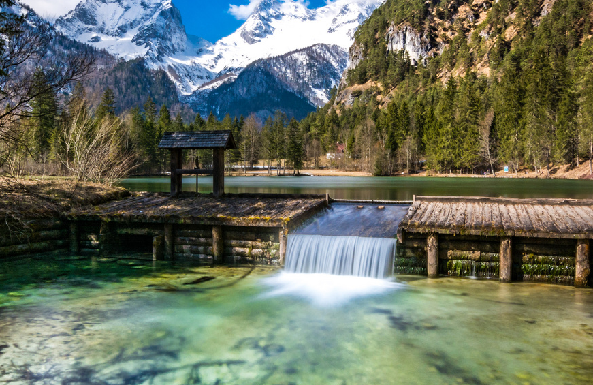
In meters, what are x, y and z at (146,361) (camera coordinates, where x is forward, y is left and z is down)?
(6.68, 2.32, 2.55)

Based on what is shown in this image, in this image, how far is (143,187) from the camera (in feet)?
162

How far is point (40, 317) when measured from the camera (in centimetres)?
830

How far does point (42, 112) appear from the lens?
47.1 feet

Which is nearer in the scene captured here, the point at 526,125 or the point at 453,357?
the point at 453,357

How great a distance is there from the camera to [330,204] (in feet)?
62.8

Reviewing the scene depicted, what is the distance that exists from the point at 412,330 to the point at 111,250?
33.9ft

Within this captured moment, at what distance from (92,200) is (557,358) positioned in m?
14.8

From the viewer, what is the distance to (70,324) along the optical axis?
810 centimetres

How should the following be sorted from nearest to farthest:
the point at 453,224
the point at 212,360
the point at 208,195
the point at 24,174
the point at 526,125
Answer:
the point at 212,360
the point at 453,224
the point at 208,195
the point at 24,174
the point at 526,125

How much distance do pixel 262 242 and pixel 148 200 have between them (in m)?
5.80

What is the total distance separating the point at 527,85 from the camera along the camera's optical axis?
8001 centimetres

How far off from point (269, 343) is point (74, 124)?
690 inches

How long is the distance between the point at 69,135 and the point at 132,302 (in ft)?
50.2

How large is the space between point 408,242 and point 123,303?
709 centimetres

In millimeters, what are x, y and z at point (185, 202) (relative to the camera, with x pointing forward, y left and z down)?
(15545, 4051, 346)

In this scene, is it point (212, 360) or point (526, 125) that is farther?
point (526, 125)

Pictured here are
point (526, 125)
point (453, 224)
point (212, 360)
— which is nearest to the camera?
point (212, 360)

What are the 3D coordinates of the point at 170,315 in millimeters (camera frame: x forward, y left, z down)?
(8845, 2593, 2438)

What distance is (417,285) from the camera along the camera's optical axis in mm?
11322

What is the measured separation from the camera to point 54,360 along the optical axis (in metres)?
6.45

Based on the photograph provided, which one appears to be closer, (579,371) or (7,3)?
(579,371)

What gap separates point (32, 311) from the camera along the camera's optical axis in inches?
341
